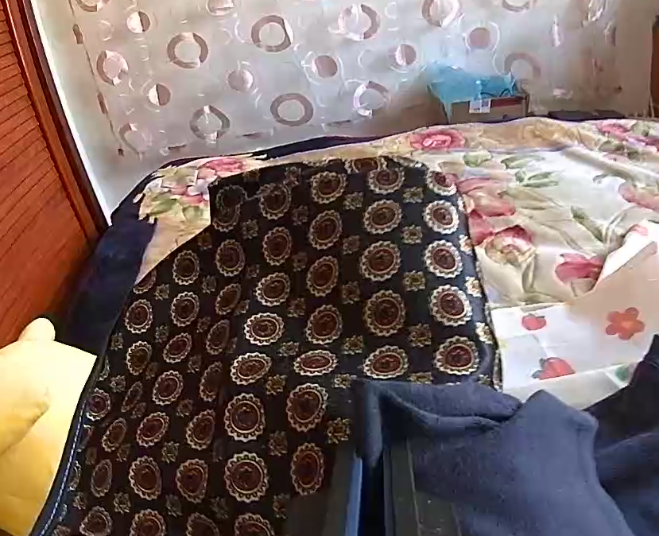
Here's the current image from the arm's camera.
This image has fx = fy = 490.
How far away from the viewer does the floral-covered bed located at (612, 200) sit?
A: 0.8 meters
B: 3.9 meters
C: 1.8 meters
A
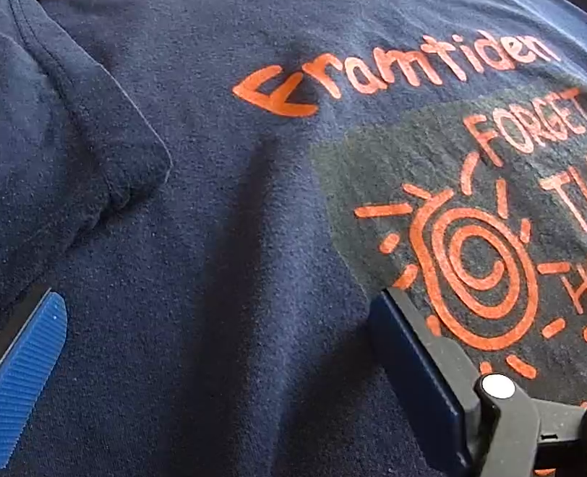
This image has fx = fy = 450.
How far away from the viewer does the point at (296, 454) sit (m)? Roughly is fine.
0.1 meters.
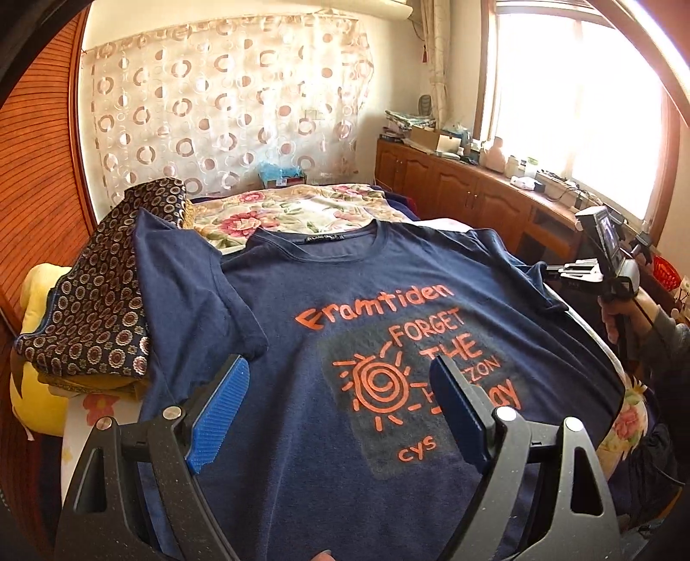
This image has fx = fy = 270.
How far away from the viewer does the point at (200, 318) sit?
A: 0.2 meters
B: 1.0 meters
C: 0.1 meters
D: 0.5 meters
A
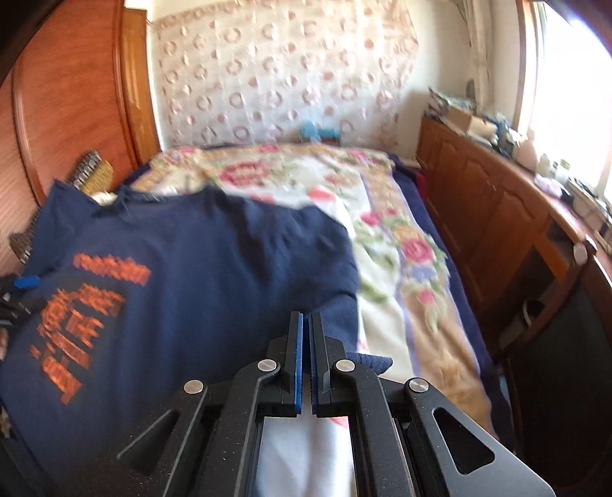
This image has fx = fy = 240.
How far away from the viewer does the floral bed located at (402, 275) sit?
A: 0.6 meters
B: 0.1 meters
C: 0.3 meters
A
